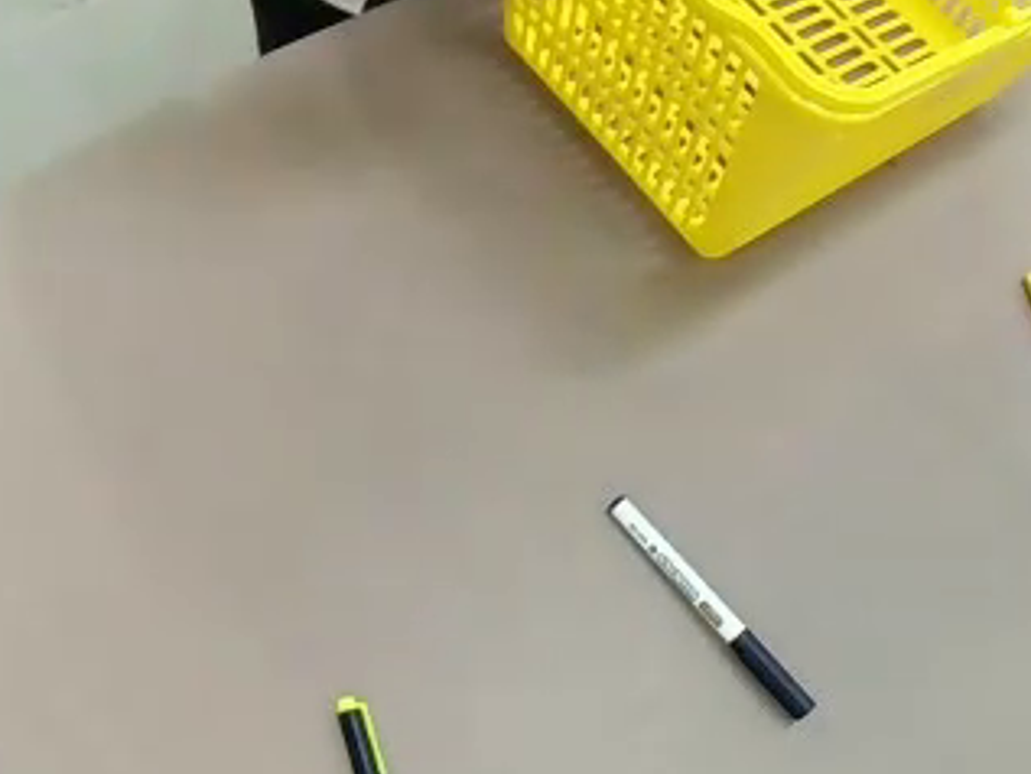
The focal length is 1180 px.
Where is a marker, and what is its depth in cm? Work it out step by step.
Pixel: (720, 616)
Edge pixels: (617, 501), (807, 715)
Apparent size = sqrt((807 - 617)^2 + (715 - 501)^2) = 286 px
Physical size: about 13.6 cm
Depth = focal length * physical size / apparent size = 1180 * 13.6 / 286 = 56.1 cm
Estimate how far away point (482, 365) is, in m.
0.573
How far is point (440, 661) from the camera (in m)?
0.521
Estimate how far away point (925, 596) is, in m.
0.602
